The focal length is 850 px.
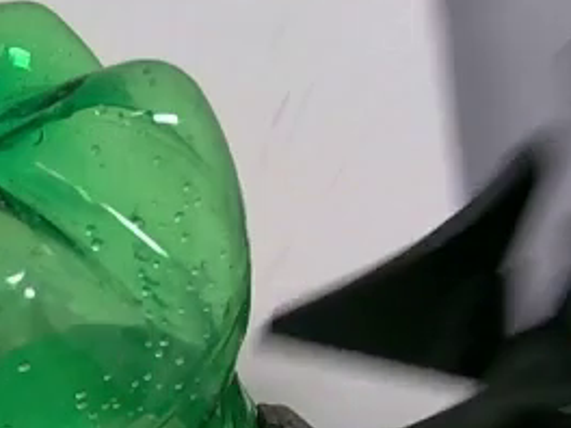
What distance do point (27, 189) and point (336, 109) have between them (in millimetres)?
509

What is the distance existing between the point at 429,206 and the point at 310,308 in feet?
1.055

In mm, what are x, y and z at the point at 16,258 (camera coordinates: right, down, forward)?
(-27, 4, 83)

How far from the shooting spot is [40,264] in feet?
0.277

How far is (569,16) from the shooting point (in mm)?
664

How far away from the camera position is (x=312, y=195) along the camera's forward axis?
562 mm

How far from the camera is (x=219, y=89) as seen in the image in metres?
0.525

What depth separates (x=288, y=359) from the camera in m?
0.523

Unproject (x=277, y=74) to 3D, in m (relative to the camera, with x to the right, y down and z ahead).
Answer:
(-0.007, -0.087, 0.559)

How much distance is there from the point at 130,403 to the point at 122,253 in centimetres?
1.6

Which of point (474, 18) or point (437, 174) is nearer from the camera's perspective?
point (437, 174)

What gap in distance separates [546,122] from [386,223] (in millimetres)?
154

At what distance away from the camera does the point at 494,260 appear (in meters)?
0.310

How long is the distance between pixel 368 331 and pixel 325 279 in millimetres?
227

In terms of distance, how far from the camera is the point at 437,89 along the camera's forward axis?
66.1 cm

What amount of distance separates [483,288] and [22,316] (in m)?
0.252

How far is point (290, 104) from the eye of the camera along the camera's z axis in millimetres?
562

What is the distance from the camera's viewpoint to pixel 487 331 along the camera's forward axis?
32.5cm

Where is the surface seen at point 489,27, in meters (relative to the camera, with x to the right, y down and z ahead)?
(0.149, -0.138, 0.704)
